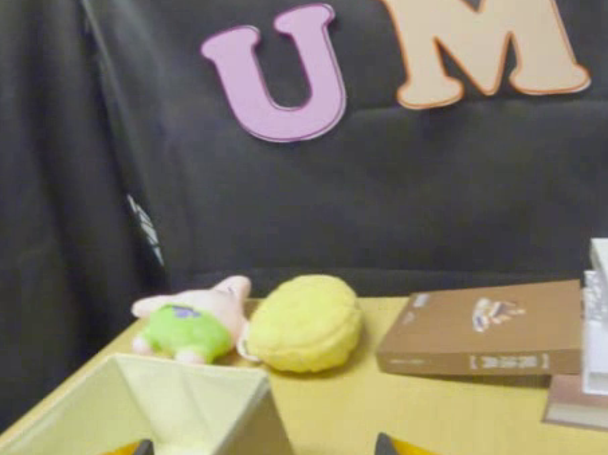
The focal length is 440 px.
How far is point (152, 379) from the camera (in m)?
0.427
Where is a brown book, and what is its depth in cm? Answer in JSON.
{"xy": [499, 330], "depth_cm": 48.6}
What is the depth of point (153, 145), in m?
1.015
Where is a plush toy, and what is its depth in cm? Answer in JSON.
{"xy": [195, 328], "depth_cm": 64.0}
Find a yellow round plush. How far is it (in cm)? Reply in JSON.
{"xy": [302, 334], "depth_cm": 56.6}
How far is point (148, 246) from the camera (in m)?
1.127
